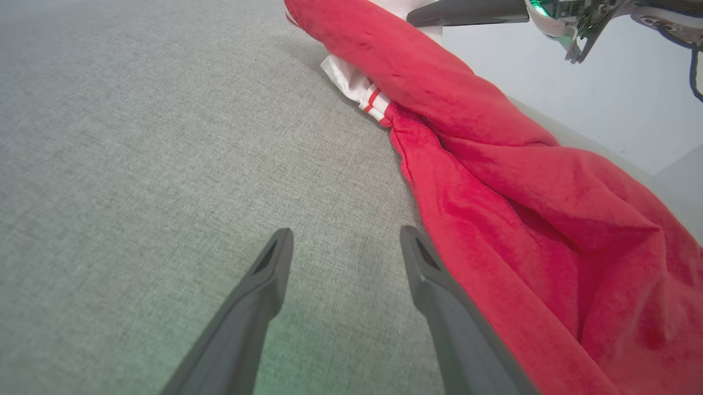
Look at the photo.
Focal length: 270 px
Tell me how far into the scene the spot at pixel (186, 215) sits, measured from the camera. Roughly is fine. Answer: Somewhere near 13 centimeters.
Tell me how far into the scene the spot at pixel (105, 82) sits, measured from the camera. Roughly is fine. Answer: Somewhere near 17 centimeters.
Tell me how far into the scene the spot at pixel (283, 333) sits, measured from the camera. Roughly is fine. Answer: Somewhere near 12 centimeters.
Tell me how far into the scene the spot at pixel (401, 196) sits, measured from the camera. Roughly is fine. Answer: Somewhere near 17 centimeters.
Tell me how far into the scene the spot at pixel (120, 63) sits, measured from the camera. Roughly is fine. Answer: Somewhere near 18 centimeters.
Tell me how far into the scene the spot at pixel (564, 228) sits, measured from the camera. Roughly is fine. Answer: Somewhere near 15 centimeters.
